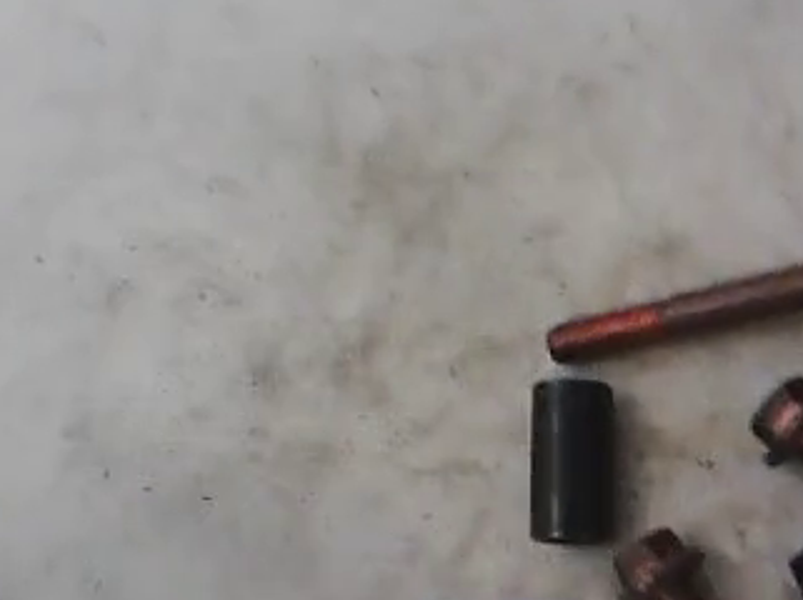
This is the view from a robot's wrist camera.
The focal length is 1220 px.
> Depth comparison between the loose metal bolts and the white cloth bench cover: which is farther?
white cloth bench cover
> Find the true width of the short cylindrical sleeves. Answer in m.
0.018
> Length of the short cylindrical sleeves? Answer in m.
0.035
